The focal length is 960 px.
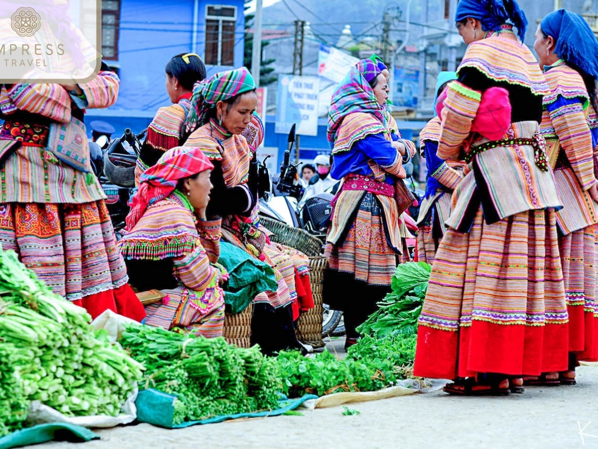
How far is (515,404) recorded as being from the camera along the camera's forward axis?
5.11m

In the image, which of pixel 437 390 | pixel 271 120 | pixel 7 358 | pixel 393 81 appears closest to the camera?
pixel 7 358

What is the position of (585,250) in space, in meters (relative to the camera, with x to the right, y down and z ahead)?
(1.81, 0.16, 6.08)

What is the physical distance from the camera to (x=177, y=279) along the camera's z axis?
17.6 feet

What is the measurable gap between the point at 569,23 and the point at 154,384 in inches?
142

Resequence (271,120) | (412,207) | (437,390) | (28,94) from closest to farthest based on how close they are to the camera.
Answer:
(28,94) < (437,390) < (412,207) < (271,120)

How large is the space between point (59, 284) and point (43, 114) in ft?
2.81

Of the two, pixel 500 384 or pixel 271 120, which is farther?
pixel 271 120

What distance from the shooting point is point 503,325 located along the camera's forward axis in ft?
17.0

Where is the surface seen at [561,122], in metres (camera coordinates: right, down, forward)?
(1.62, -0.63, 5.94)

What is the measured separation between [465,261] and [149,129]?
8.09ft

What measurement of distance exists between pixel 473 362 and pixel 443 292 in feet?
1.38

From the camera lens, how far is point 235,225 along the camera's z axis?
6384 mm

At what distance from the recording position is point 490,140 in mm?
5348

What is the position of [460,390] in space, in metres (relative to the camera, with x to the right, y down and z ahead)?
(0.92, 0.94, 5.47)

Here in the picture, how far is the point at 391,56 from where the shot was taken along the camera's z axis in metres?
57.0

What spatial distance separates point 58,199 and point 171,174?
734mm

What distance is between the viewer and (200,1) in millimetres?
36637

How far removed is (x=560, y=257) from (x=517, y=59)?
1.28m

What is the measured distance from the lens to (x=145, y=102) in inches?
1433

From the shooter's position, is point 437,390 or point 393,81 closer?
point 437,390

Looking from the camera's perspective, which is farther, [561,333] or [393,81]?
[393,81]

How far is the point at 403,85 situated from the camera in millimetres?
52326
